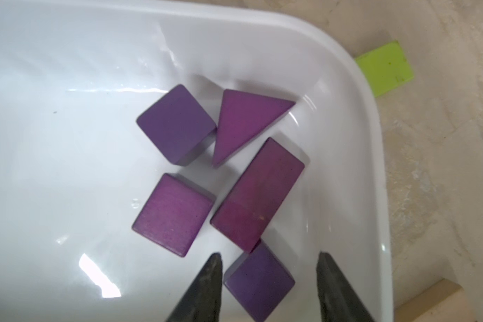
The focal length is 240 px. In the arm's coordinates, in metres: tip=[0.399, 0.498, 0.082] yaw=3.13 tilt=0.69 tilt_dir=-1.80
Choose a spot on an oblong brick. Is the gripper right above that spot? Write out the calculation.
Oblong brick: at (258, 191)
Spot straight below the gripper: (259, 247)
Gap right in the image ≈ -0.001 m
Gap up in the image ≈ 0.030 m
Image right, in the arm's axes = (cos(yaw), sin(yaw)) = (cos(3.13), sin(3.13)) = (-1.000, 0.012)
Image up, in the arm's axes = (-sin(yaw), cos(yaw)) = (-0.012, -1.000)
Move = gap right × image right + gap up × image up = -0.001 × (-1.000, 0.012) + 0.030 × (-0.012, -1.000) = (0.001, -0.030) m
Goal = tip + move = (0.399, 0.498) + (0.001, -0.030) = (0.400, 0.468) m
Distance to move = √(0.001² + (-0.030)²) = 0.030 m
Lined up (within 0.02 m)? 0.030 ≥ 0.02, so no
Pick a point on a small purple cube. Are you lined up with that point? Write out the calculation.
Small purple cube: at (260, 284)
Spot straight below the gripper: (259, 247)
Gap right in the image ≈ 0.000 m
Gap up in the image ≈ -0.018 m
Image right, in the arm's axes = (cos(yaw), sin(yaw)) = (cos(3.13), sin(3.13)) = (-1.000, 0.012)
Image up, in the arm's axes = (-sin(yaw), cos(yaw)) = (-0.012, -1.000)
Move = gap right × image right + gap up × image up = 0.000 × (-1.000, 0.012) + (-0.018) × (-0.012, -1.000) = (0.000, 0.018) m
Goal = tip + move = (0.399, 0.498) + (0.000, 0.018) = (0.399, 0.516) m
Distance to move = √(0.000² + 0.018²) = 0.018 m
Lined up (within 0.02 m)? 0.018 < 0.02, so yes
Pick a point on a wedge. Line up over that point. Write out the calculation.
Wedge: at (248, 119)
Spot straight below the gripper: (259, 247)
Gap right in the image ≈ -0.010 m
Gap up in the image ≈ 0.067 m
Image right, in the arm's axes = (cos(yaw), sin(yaw)) = (cos(3.13), sin(3.13)) = (-1.000, 0.012)
Image up, in the arm's axes = (-sin(yaw), cos(yaw)) = (-0.012, -1.000)
Move = gap right × image right + gap up × image up = -0.010 × (-1.000, 0.012) + 0.067 × (-0.012, -1.000) = (0.009, -0.067) m
Goal = tip + move = (0.399, 0.498) + (0.009, -0.067) = (0.408, 0.431) m
Distance to move = √(0.009² + (-0.067)²) = 0.068 m
Already lined up (within 0.02 m)? 0.068 ≥ 0.02, so no
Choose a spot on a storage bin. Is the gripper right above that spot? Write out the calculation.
Storage bin: at (375, 133)
Spot straight below the gripper: (259, 247)
Gap right in the image ≈ 0.043 m
Gap up in the image ≈ 0.055 m
Image right, in the arm's axes = (cos(yaw), sin(yaw)) = (cos(3.13), sin(3.13)) = (-1.000, 0.012)
Image up, in the arm's axes = (-sin(yaw), cos(yaw)) = (-0.012, -1.000)
Move = gap right × image right + gap up × image up = 0.043 × (-1.000, 0.012) + 0.055 × (-0.012, -1.000) = (-0.044, -0.054) m
Goal = tip + move = (0.399, 0.498) + (-0.044, -0.054) = (0.355, 0.444) m
Distance to move = √((-0.044)² + (-0.054)²) = 0.070 m
Lined up (within 0.02 m)? 0.070 ≥ 0.02, so no
